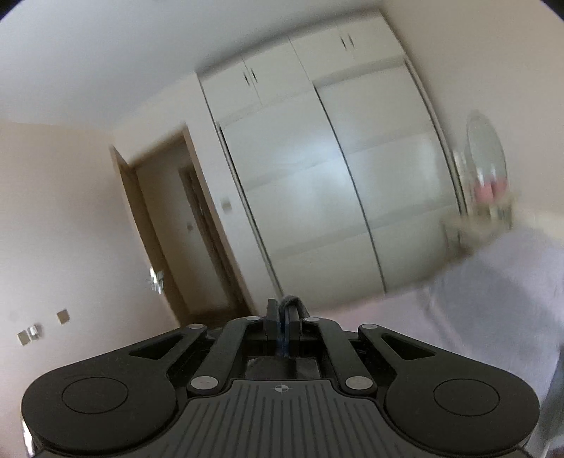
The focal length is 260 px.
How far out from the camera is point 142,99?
199.7cm

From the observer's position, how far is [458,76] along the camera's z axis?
1080 millimetres

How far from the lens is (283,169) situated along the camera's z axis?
198.4 cm

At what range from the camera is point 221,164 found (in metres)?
2.072

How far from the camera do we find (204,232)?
279.1cm

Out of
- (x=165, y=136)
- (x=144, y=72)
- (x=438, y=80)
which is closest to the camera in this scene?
(x=438, y=80)

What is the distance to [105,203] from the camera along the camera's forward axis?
6.560ft

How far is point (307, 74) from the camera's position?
5.756 feet

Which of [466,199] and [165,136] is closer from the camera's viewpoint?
[466,199]

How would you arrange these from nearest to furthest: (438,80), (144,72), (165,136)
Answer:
(438,80) → (144,72) → (165,136)

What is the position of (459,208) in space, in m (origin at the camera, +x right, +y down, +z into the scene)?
(1.371, -0.278, 1.610)

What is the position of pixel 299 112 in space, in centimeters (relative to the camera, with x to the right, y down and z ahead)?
(17.6, -103.2, 185.2)

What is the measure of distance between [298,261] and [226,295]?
1.259m

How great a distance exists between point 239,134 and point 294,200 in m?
0.708

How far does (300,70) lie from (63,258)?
232.6cm

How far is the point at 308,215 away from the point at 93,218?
5.993 ft

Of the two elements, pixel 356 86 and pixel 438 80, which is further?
pixel 356 86

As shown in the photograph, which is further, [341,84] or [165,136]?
[165,136]

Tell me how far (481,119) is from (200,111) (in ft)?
7.038

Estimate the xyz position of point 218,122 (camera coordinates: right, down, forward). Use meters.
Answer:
(-0.489, -1.027, 1.995)

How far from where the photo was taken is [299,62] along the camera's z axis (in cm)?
173.9

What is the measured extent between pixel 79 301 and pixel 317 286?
6.280ft

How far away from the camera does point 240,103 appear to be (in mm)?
1920
